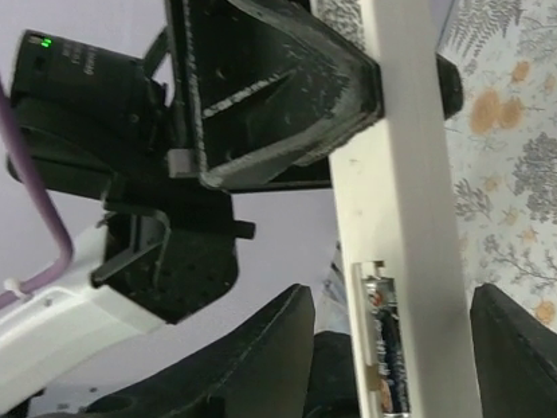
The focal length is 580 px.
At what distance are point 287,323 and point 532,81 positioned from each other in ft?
1.462

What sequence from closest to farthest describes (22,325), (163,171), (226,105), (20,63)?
1. (226,105)
2. (20,63)
3. (163,171)
4. (22,325)

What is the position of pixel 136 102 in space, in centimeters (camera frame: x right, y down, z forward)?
(-6.5, -5.0, 29.3)

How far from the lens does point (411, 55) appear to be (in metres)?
0.147

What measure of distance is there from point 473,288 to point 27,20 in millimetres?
507

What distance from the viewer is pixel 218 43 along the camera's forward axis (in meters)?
0.212

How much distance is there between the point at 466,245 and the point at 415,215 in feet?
1.361

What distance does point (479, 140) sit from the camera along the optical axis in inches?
21.33

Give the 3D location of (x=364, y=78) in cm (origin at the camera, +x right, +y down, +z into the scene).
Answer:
(2.1, -3.2, 14.2)

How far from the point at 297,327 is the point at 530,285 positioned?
1.220ft

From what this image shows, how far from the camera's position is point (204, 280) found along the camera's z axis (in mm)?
344

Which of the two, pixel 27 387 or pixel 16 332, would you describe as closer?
pixel 16 332

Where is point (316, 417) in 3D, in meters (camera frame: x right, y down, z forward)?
(0.031, 0.167, 0.463)

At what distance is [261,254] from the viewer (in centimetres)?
78.8

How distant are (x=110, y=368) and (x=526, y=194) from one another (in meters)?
0.578

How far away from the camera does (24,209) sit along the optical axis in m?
0.699

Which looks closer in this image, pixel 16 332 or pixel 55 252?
pixel 16 332

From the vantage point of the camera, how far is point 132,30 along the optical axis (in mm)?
654

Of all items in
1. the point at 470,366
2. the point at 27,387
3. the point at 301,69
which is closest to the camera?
the point at 470,366

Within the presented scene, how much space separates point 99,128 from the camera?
0.291 m

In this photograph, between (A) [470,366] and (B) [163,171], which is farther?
(B) [163,171]

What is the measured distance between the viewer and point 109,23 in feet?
2.125

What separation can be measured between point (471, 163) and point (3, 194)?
1.637ft
